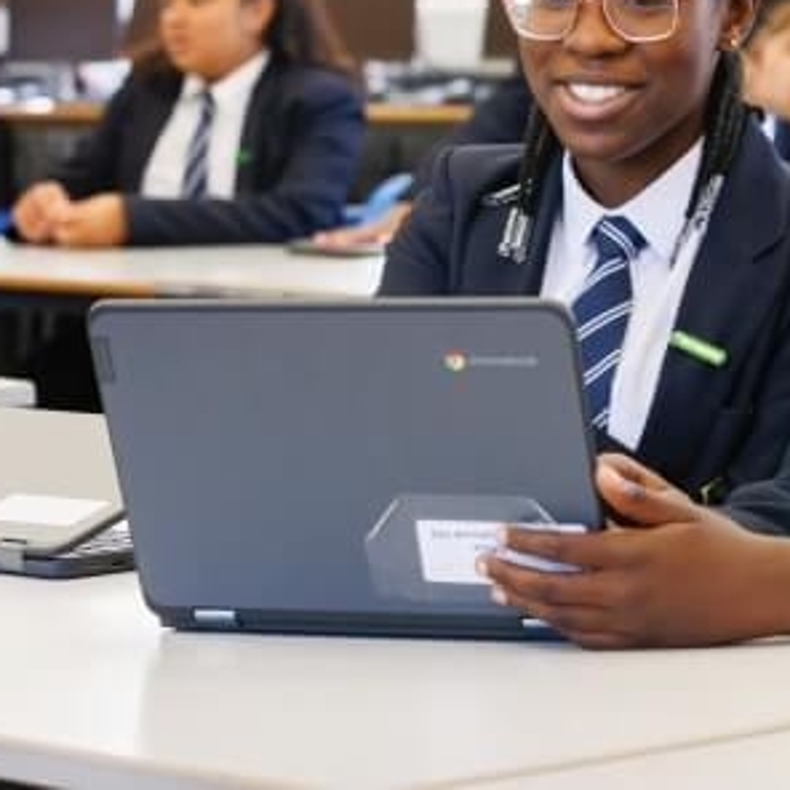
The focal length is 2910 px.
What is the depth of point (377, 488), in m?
1.645
